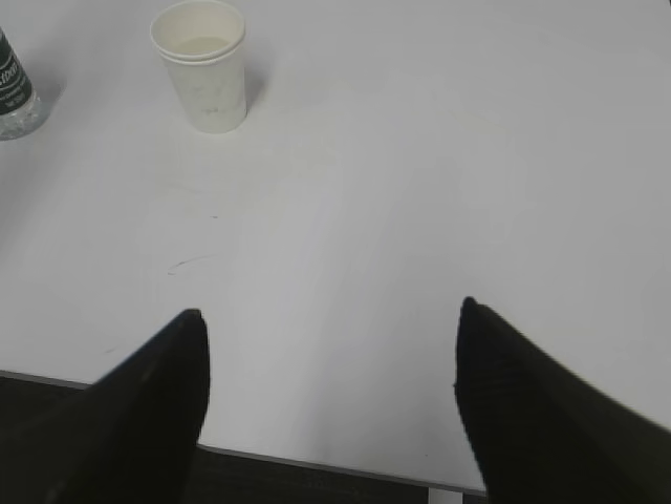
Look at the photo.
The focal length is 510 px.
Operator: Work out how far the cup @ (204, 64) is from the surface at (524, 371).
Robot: Measured in 3D, the distance from the cup @ (204, 64) to the surface at (524, 371) is 0.361 meters.
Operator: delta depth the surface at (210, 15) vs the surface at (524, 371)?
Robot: The distance from the camera to the surface at (210, 15) exceeds that to the surface at (524, 371) by 0.327 meters.
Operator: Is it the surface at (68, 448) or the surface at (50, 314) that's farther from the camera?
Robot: As for the surface at (68, 448) and the surface at (50, 314), the farther away is the surface at (50, 314).
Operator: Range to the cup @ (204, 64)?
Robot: The picture puts the cup @ (204, 64) at a depth of 0.389 meters.
